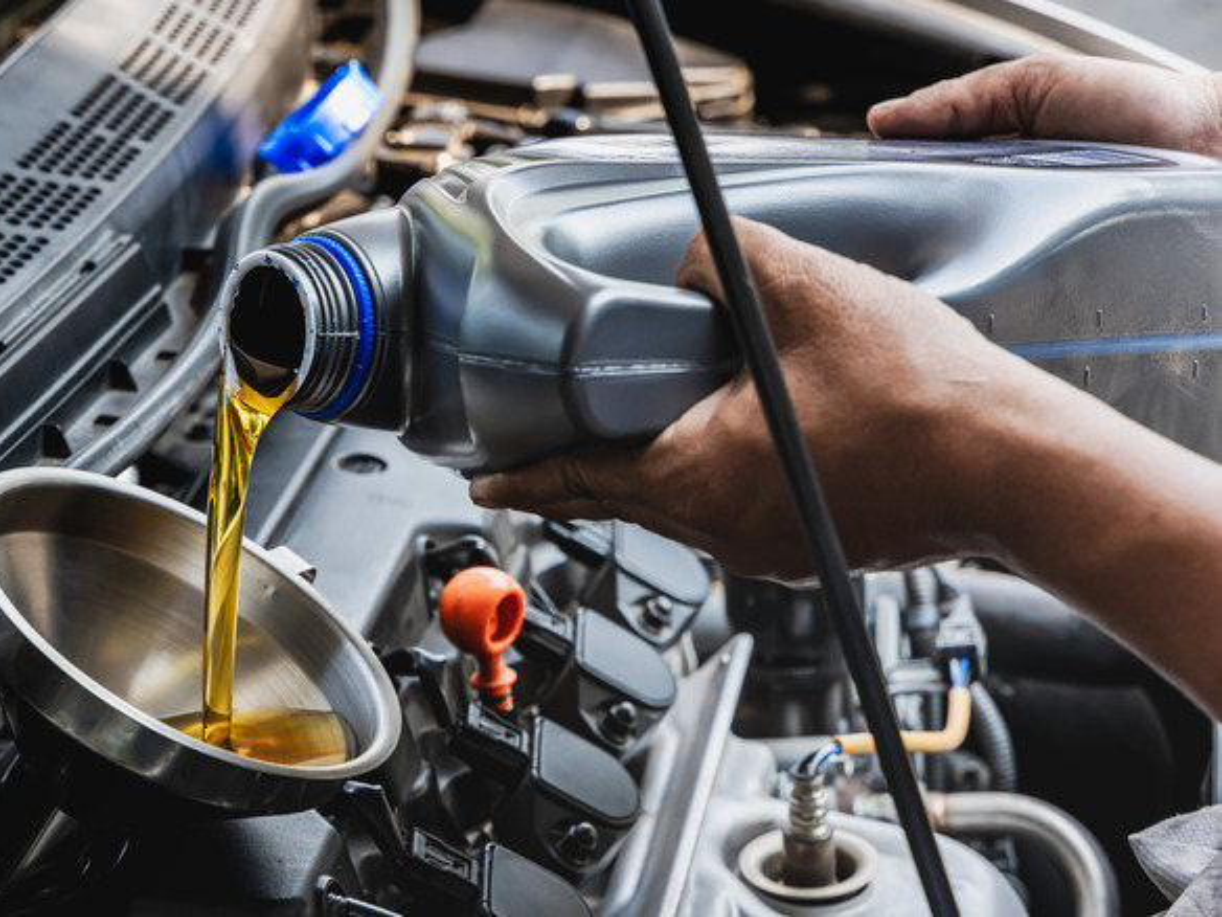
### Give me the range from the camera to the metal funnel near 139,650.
0.664m

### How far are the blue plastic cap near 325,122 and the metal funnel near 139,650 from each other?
0.296m

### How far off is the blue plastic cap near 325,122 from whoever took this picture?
0.897m

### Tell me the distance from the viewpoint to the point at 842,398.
0.566m

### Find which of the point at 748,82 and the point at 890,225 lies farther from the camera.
the point at 748,82

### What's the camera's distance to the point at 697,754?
0.795m

